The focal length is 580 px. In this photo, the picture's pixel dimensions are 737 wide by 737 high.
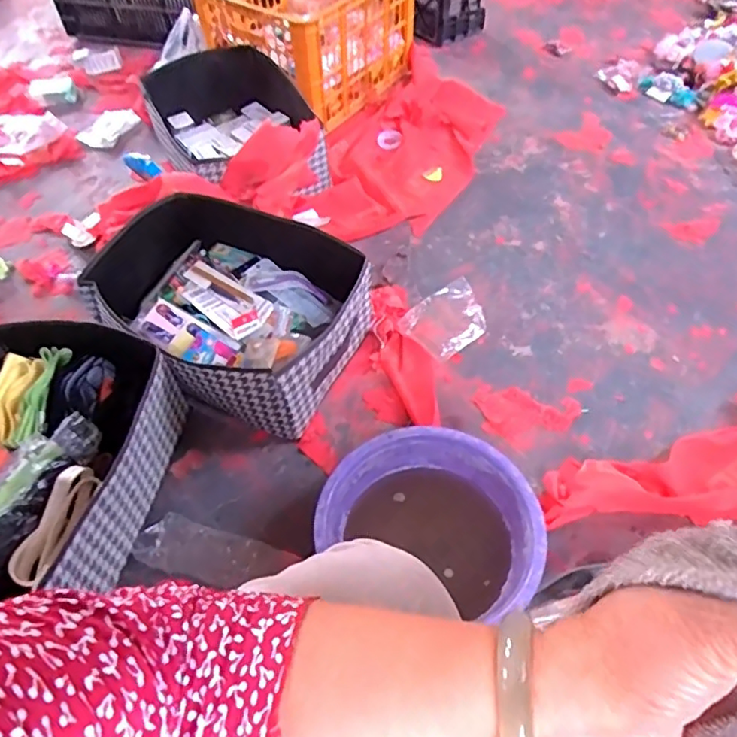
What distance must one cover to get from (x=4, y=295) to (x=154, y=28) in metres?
1.08

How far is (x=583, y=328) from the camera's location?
109.1cm

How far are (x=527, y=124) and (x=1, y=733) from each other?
1.62m

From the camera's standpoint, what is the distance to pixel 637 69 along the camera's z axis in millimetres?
1656

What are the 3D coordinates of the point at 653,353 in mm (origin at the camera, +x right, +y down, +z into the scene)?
(521, -27, 1053)

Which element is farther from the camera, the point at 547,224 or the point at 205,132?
the point at 205,132

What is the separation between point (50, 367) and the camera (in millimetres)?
935

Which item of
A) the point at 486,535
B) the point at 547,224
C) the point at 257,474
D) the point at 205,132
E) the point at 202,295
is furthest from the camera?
the point at 205,132

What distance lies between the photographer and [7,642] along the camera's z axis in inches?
8.25

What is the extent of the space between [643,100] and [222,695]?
1.79m

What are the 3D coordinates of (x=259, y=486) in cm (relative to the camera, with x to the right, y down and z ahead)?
(-17.5, 18.8, 92.0)

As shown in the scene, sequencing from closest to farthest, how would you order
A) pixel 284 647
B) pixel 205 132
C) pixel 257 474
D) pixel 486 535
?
pixel 284 647
pixel 486 535
pixel 257 474
pixel 205 132

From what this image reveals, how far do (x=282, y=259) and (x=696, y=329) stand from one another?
792mm

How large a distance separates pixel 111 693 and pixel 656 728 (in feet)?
0.69

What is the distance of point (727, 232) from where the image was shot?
1.26 m

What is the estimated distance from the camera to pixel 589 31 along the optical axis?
6.013ft

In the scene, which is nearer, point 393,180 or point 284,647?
point 284,647

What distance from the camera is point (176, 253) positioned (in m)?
1.09

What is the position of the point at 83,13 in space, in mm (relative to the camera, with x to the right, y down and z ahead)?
(-904, -1123, 1823)

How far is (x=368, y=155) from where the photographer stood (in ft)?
4.59

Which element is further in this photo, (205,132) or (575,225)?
(205,132)

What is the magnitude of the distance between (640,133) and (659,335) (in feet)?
2.24

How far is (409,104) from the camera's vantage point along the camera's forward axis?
149.5 centimetres
